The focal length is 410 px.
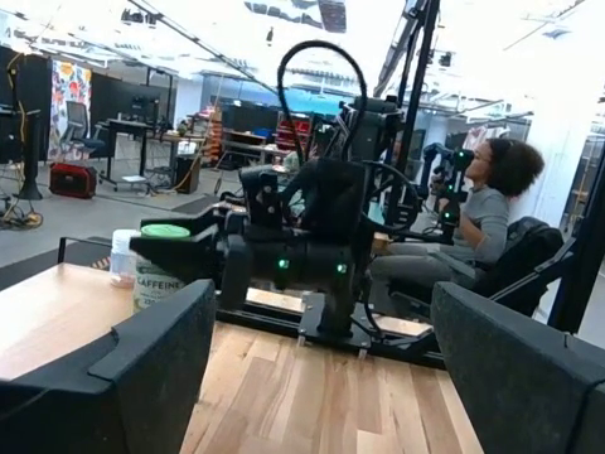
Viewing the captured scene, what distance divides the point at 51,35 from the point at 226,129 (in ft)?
8.287

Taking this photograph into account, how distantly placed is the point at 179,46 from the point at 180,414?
6.023 metres

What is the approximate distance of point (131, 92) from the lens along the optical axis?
214.90 inches

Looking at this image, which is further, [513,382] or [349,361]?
[349,361]

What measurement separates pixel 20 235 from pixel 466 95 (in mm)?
5040

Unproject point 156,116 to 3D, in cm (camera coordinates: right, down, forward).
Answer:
(-199.1, -150.7, 553.5)

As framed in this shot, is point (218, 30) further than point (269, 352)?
Yes

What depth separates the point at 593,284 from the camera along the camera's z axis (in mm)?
659

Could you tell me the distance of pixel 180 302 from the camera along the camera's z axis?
0.087 m

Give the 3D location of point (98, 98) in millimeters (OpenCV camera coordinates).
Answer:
(-2759, -1733, 5456)

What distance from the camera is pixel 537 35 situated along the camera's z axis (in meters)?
4.513

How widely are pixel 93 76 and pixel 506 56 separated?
5194 mm

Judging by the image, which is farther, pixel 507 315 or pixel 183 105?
pixel 183 105

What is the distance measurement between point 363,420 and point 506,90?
17.160 feet

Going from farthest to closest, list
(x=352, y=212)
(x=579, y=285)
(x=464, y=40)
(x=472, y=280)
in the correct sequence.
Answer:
(x=464, y=40) → (x=472, y=280) → (x=579, y=285) → (x=352, y=212)

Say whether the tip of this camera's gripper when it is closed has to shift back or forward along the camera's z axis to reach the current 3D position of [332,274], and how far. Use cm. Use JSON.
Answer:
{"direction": "forward", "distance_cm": 23.7}

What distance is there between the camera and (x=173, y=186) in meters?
5.692

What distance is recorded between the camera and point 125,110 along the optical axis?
5.499m

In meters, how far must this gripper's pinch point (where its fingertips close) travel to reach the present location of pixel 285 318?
0.707

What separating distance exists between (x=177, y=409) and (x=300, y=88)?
215.13 inches

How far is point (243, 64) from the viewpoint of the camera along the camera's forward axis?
536.2 cm

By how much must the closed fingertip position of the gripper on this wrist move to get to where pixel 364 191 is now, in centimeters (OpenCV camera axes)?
(4.8, -5.2, 25.9)

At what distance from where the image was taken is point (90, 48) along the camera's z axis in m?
5.357

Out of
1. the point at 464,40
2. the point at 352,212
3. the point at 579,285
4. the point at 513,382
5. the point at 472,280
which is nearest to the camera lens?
the point at 513,382

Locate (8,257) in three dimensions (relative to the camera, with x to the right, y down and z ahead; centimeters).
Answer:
(-223.7, 23.5, 302.9)

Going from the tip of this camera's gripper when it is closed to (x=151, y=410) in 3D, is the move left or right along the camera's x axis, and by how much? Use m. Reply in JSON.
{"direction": "left", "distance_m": 0.034}

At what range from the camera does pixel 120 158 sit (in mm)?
5707
